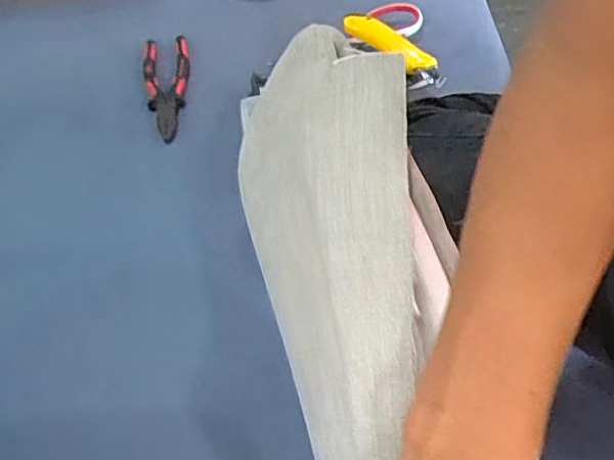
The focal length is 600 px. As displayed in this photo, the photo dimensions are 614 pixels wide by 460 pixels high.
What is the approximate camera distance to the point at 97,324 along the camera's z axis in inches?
21.73

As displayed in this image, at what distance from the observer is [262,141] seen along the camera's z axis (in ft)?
1.42

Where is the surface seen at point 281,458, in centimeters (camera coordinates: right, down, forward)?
(-2.0, 18.2, 47.9)

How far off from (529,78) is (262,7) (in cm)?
57.4

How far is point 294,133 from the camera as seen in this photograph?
37.7cm

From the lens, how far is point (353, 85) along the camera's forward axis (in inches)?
13.61

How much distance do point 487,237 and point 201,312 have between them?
35.2 centimetres

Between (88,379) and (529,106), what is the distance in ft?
1.40

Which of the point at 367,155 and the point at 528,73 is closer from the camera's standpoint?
the point at 528,73

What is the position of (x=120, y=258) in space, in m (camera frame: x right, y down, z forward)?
(-0.183, 0.028, 0.588)

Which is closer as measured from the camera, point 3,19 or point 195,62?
point 195,62

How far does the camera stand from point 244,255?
58.6 centimetres

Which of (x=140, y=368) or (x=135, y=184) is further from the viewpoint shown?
(x=135, y=184)

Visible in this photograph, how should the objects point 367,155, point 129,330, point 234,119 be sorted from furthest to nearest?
1. point 234,119
2. point 129,330
3. point 367,155

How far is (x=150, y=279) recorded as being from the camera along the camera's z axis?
22.58 inches

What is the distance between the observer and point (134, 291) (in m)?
0.57

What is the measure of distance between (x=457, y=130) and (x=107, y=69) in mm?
468

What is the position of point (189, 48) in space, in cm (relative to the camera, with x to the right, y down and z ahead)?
(-14.2, -22.1, 73.2)

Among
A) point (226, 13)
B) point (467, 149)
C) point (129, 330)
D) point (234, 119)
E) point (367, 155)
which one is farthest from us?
point (226, 13)

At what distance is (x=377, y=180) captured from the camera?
12.84 inches

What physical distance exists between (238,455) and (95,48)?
55.0 cm

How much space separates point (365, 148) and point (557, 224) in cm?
11.9

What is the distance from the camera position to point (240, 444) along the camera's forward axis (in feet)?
1.60
